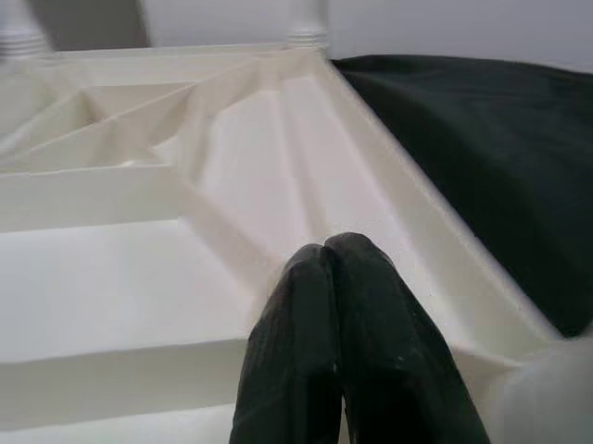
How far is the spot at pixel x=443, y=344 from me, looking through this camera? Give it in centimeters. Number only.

7

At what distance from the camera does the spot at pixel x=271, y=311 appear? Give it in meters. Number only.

0.07

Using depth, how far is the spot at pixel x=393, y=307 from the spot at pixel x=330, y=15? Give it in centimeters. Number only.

43

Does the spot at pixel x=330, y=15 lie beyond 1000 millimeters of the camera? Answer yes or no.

No.

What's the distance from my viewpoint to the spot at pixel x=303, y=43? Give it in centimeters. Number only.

43

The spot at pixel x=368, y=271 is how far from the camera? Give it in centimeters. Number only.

7

